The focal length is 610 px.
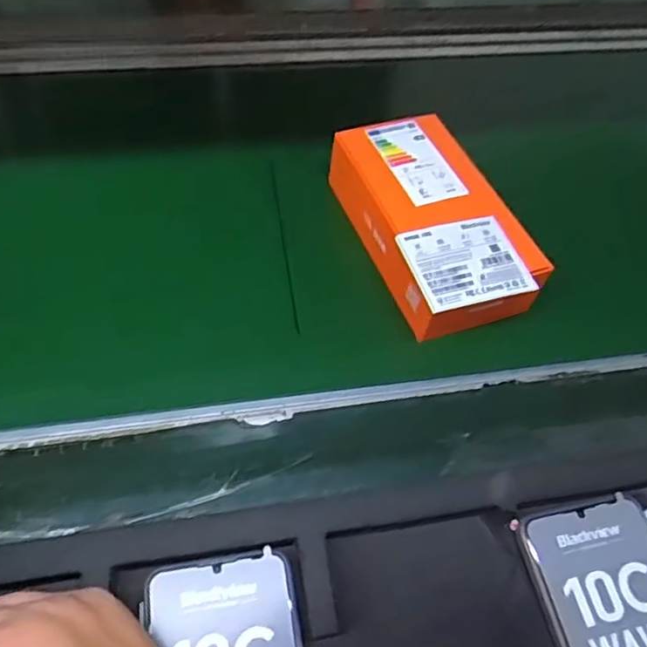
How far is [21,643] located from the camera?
24.7 cm

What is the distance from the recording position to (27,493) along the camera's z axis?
0.368m

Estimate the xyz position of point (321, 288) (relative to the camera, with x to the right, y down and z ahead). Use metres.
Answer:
(-0.002, -0.032, 0.554)

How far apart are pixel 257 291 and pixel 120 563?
0.945ft

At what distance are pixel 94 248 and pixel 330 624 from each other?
0.395m

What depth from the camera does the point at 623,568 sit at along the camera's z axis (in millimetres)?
356

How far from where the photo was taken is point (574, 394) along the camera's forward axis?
1.482 feet

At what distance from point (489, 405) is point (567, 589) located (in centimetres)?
12.9

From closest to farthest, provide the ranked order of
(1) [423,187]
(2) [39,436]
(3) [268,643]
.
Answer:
(3) [268,643], (2) [39,436], (1) [423,187]

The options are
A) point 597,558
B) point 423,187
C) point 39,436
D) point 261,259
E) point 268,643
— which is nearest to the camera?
point 268,643

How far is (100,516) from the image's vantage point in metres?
0.364

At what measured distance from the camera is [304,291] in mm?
555

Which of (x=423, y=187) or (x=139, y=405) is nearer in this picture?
(x=423, y=187)

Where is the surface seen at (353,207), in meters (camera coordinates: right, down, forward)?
(0.026, -0.100, 0.523)

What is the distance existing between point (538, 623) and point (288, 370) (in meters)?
0.298

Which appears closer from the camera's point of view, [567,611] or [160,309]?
[567,611]

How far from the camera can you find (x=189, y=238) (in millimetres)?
562

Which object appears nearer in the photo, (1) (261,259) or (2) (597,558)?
(2) (597,558)

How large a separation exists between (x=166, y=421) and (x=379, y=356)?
0.218 metres

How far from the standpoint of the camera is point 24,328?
53.5 cm

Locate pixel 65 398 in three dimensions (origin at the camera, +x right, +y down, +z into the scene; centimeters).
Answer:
(-23.4, 6.8, 54.2)

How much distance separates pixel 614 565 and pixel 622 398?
5.24 inches

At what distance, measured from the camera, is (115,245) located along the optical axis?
561 mm
